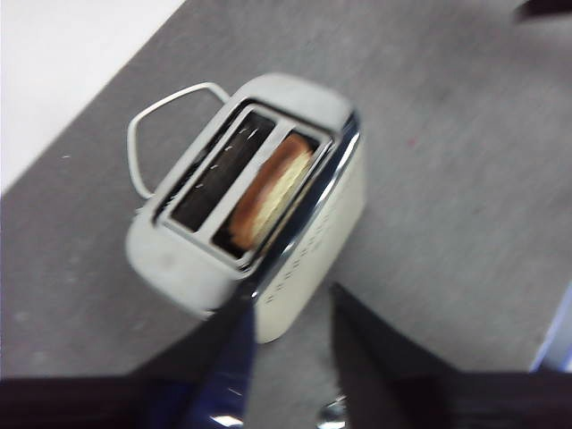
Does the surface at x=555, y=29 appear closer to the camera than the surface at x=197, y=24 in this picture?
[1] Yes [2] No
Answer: [1]
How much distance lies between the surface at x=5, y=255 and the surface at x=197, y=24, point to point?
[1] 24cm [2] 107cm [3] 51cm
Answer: [3]
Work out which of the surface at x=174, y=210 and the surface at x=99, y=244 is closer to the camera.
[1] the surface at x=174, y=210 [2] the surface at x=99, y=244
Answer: [1]
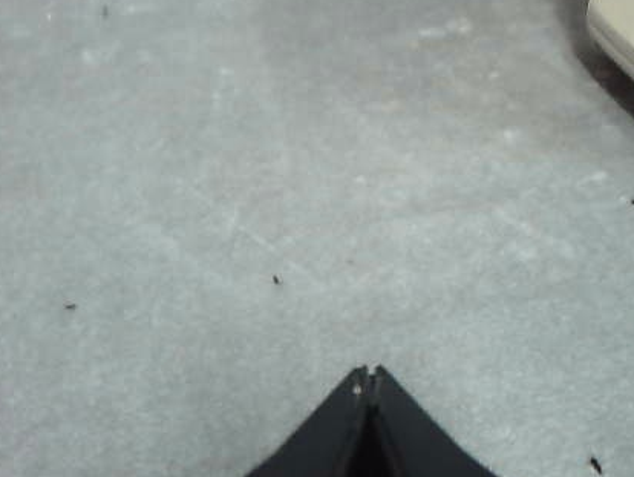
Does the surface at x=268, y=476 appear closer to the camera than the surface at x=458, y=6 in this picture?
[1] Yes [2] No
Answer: [1]
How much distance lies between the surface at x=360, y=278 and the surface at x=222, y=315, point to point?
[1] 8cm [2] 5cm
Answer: [2]
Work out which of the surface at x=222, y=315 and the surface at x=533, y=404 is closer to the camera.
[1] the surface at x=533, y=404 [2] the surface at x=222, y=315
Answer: [1]
